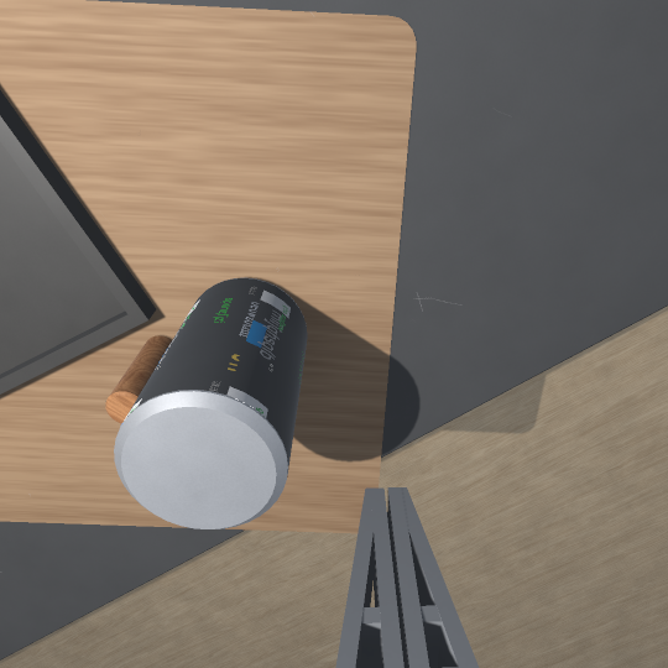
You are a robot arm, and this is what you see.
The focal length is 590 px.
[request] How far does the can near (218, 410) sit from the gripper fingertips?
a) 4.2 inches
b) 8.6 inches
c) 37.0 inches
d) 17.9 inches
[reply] a
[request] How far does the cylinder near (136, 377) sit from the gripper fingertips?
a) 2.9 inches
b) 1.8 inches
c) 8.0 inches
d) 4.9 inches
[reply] c
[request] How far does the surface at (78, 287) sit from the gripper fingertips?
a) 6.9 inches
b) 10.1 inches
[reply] b
